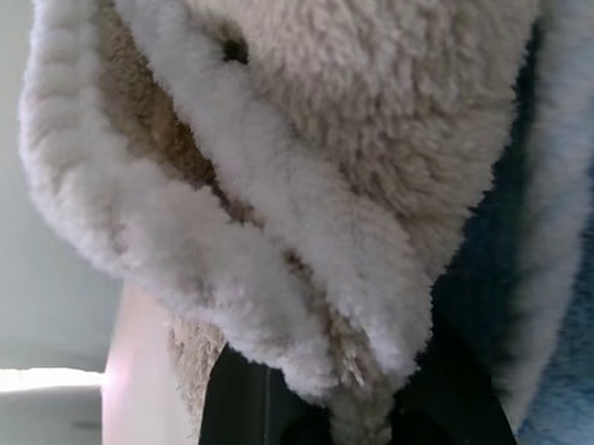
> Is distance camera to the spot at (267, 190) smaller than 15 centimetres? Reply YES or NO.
YES
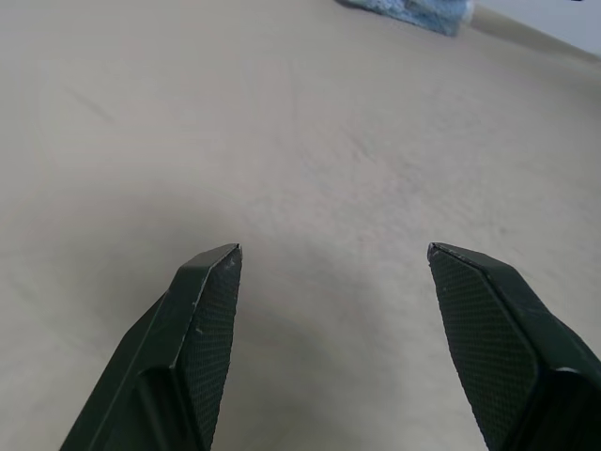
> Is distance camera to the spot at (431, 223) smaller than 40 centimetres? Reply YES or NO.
YES
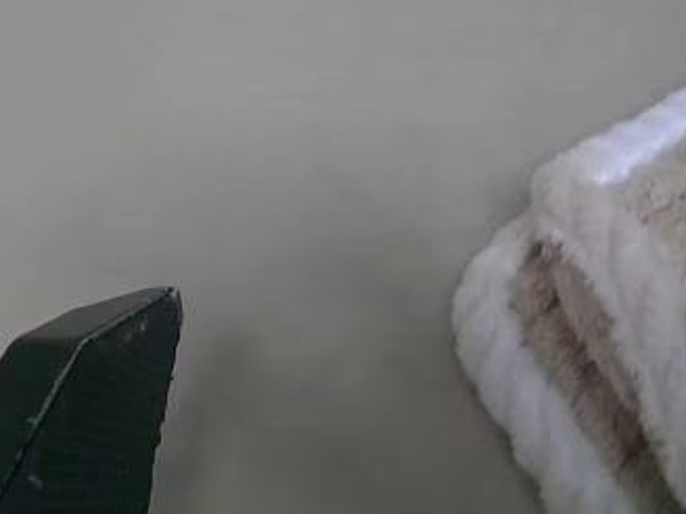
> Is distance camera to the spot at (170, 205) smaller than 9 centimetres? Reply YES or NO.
NO
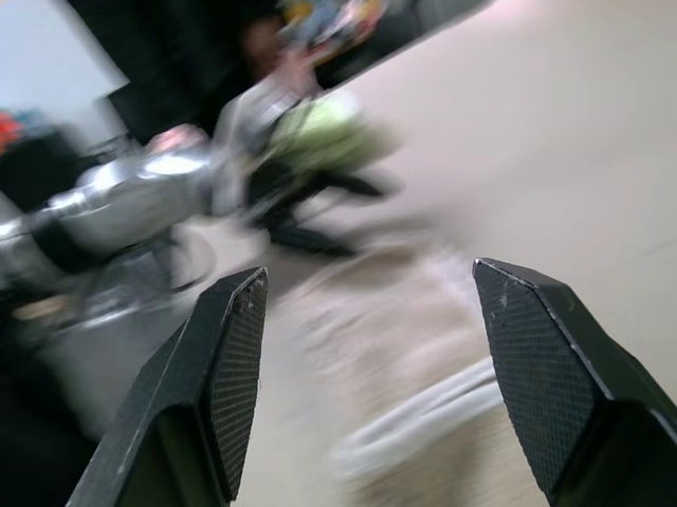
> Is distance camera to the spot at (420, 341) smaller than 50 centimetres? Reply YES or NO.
YES
